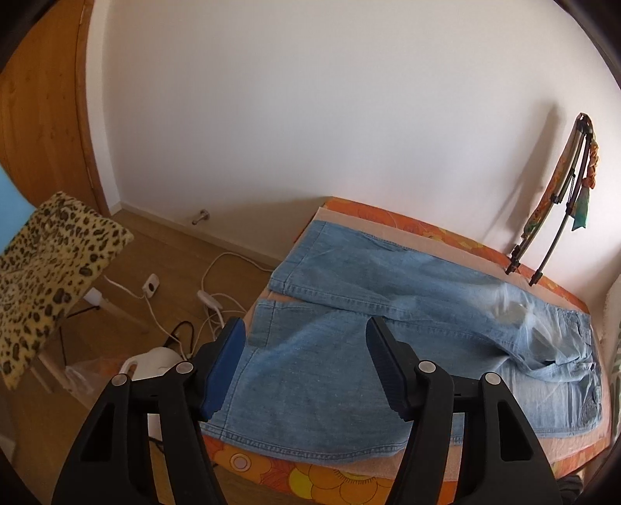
greater camera distance (the orange flowered bed seen at (427,229), the white kettle seen at (155,361)) - The orange flowered bed
distance between the orange flowered bed seen at (427,229) and the surface at (430,269) - 18.3 centimetres
additional distance the surface at (207,223) beyond the surface at (289,397) - 67.8 centimetres
the surface at (276,379) or the surface at (351,127) farther away - The surface at (351,127)
camera depth of the surface at (430,269) - 42.4 centimetres
depth of the surface at (248,455) - 19.7 centimetres
